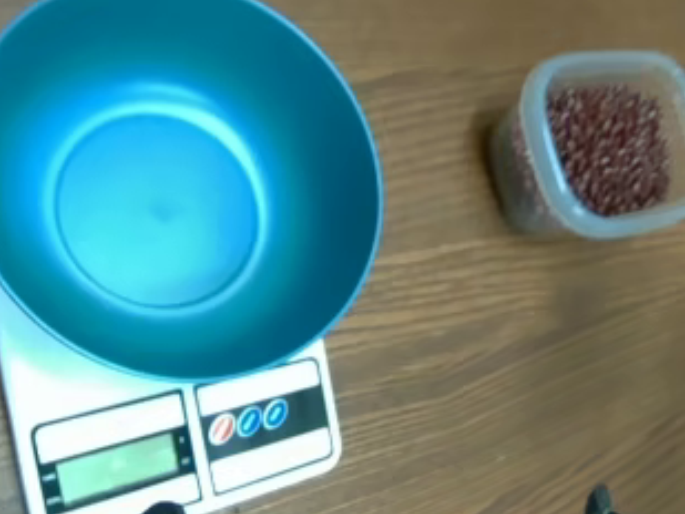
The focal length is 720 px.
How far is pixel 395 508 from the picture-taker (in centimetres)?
40.8

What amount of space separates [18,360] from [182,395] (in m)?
0.073

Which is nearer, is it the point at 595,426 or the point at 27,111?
the point at 27,111

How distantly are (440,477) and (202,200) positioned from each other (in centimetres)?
21.5

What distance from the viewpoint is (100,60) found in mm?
322

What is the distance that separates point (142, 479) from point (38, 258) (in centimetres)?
11.2

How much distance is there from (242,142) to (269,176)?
2.1cm

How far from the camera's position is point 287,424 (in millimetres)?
372

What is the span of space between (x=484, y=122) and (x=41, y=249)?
307mm

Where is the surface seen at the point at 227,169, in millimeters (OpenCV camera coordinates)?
(-56, -42, 360)

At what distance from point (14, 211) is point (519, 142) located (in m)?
0.294

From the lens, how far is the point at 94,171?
333mm

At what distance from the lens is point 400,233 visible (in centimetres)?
44.8

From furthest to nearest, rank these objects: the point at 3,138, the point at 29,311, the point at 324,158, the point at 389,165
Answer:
the point at 389,165
the point at 324,158
the point at 3,138
the point at 29,311

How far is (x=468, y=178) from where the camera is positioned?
0.482 metres

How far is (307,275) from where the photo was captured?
341mm

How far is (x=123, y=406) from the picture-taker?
1.101 ft

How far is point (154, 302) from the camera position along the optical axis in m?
0.333

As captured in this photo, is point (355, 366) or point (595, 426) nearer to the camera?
point (355, 366)

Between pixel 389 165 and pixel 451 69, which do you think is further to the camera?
pixel 451 69

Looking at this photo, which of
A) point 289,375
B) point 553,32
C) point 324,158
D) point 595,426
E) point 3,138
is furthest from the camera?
point 553,32

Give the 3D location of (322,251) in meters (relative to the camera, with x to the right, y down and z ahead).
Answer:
(-0.009, -0.002, 0.342)

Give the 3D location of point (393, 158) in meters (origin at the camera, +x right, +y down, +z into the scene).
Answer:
(0.033, -0.062, 0.458)
